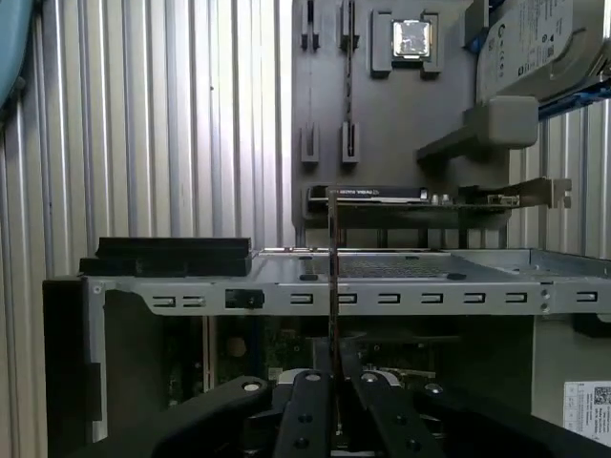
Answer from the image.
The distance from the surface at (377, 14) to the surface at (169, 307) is 30.4 cm.
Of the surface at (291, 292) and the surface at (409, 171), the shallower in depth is the surface at (291, 292).
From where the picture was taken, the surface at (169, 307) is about 18.8 cm away.
